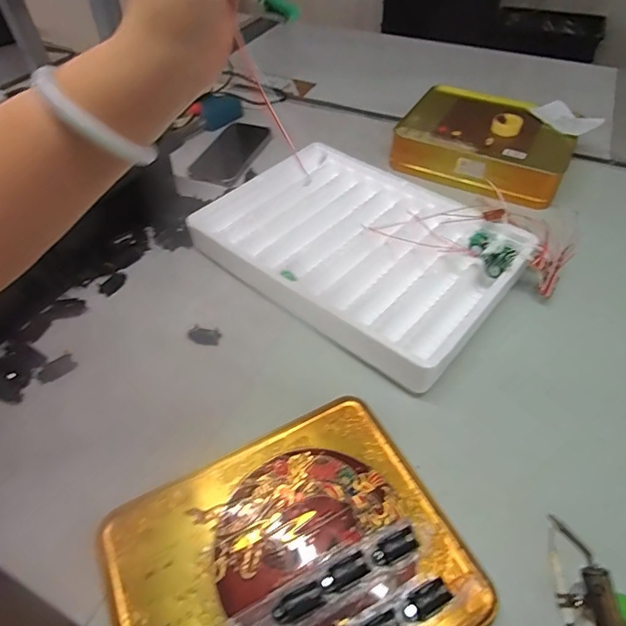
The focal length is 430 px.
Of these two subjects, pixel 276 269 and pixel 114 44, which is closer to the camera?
pixel 114 44

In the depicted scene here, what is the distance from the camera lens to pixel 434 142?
2.049ft

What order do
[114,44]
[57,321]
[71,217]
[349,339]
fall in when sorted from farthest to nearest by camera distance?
1. [57,321]
2. [349,339]
3. [71,217]
4. [114,44]

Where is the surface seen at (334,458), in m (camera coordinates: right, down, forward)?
(0.018, 0.121, 0.363)

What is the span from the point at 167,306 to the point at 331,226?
217mm

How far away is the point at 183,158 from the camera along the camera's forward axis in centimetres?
67.9

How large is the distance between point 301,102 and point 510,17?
5.319 feet

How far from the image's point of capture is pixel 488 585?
30.3cm

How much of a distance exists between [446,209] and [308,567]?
1.414 ft

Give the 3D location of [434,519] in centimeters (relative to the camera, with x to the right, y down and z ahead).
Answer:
(9.3, 15.8, 33.2)

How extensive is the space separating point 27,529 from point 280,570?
198 mm

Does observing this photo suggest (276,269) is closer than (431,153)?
Yes

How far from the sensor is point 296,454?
0.365 metres

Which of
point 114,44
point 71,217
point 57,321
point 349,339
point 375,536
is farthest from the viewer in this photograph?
point 57,321

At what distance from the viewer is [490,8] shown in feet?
5.983

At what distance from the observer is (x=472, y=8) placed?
6.018ft

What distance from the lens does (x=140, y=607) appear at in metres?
0.295

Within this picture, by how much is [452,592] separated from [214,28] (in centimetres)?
37.3

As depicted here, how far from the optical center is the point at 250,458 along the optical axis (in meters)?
0.363

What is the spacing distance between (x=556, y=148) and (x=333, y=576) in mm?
609

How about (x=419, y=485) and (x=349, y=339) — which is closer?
(x=419, y=485)

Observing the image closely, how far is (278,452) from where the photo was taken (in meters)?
0.366

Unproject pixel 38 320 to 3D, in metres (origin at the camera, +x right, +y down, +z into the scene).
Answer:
(-0.300, 0.008, 0.475)
